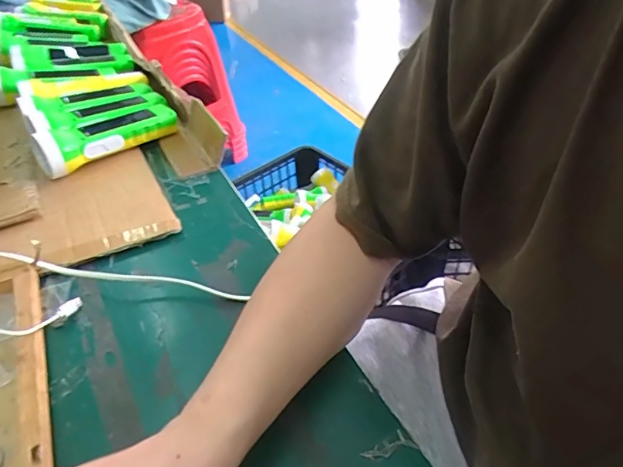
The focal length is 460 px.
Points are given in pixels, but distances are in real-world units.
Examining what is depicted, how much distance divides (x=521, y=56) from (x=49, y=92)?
23.34 inches

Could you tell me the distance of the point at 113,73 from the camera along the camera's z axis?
2.200 feet

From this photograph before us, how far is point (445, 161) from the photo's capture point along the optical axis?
290 millimetres

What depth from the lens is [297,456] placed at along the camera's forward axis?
0.30 metres

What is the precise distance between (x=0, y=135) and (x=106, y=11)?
0.44m

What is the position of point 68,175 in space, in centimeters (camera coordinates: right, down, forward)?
(-27.9, -6.7, 52.2)

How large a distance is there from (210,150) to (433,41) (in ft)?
1.13

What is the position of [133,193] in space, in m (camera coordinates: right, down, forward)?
(-0.194, -0.044, 0.497)

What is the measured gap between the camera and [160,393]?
0.34 metres

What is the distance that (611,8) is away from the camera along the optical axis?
0.21m

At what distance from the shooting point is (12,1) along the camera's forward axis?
0.98 meters

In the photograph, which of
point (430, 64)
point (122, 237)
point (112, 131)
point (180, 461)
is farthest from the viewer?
point (112, 131)

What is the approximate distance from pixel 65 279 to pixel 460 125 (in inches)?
14.07

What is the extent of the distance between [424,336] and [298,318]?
0.19 m

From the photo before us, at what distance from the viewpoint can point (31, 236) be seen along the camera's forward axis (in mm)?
446

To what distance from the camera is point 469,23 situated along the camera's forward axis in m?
0.25

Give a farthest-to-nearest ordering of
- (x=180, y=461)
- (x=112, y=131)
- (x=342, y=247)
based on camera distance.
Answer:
(x=112, y=131)
(x=342, y=247)
(x=180, y=461)

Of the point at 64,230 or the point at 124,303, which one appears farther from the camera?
the point at 64,230

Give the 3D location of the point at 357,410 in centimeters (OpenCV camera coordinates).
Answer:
(3.3, 12.6, 32.8)

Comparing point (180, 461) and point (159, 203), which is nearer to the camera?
point (180, 461)

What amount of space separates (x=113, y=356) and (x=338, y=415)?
0.18m

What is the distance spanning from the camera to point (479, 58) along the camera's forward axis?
9.99 inches

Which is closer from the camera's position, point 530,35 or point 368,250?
point 530,35
